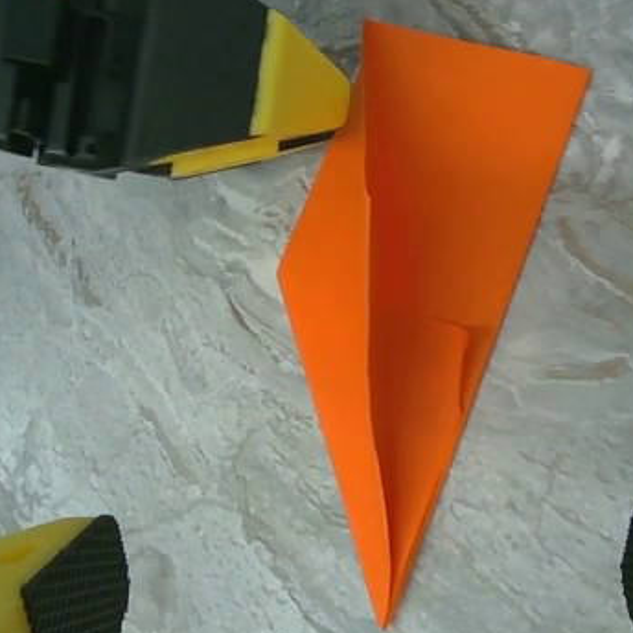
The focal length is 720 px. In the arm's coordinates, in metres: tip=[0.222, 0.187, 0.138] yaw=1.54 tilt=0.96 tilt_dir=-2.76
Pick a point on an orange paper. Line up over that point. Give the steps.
Orange paper: at (403, 260)
Going straight down, the gripper lands at: (603, 561)
Error right in the image ≈ -0.050 m
Error up in the image ≈ 0.098 m
Image right, in the arm's axes = (cos(yaw), sin(yaw)) = (cos(1.54), sin(1.54)) = (0.031, 1.000)
Image up, in the arm's axes = (-sin(yaw), cos(yaw)) = (-1.000, 0.031)
Move = error right × image right + error up × image up = -0.050 × (0.031, 1.000) + 0.098 × (-1.000, 0.031) = (-0.100, -0.047) m
Goal = tip + move = (0.222, 0.187) + (-0.100, -0.047) = (0.122, 0.140) m
Length of the move = √((-0.100)² + (-0.047)²) = 0.110 m
Lined up before the move (within 0.02 m)? 0.110 ≥ 0.02, so no
